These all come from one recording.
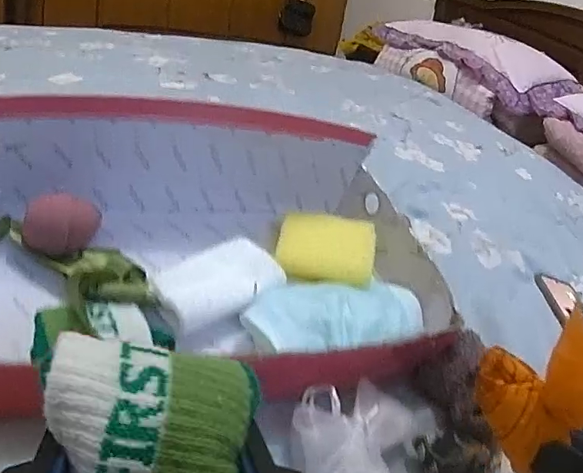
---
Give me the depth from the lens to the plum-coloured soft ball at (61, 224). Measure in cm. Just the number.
25.1
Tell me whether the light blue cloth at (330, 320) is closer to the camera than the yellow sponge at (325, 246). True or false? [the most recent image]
true
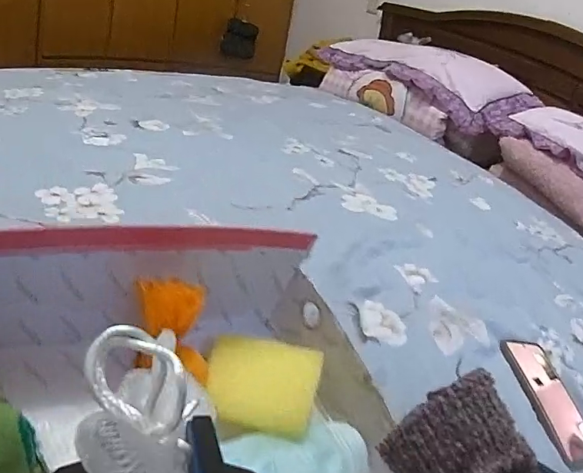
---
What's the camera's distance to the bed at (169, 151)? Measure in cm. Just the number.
67.8
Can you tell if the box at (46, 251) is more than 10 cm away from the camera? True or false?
true
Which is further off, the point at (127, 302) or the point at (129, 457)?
point at (127, 302)
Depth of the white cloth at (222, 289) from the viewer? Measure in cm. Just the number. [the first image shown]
26.7
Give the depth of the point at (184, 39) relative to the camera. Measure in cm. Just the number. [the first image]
125.9
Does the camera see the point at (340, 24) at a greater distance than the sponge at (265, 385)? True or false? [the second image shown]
true
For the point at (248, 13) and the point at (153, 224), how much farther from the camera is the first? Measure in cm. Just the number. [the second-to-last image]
251.1
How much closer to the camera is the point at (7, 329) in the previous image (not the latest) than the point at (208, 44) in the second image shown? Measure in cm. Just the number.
264.0
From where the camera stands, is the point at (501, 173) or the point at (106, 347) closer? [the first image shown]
point at (106, 347)
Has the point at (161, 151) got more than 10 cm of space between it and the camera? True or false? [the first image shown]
true
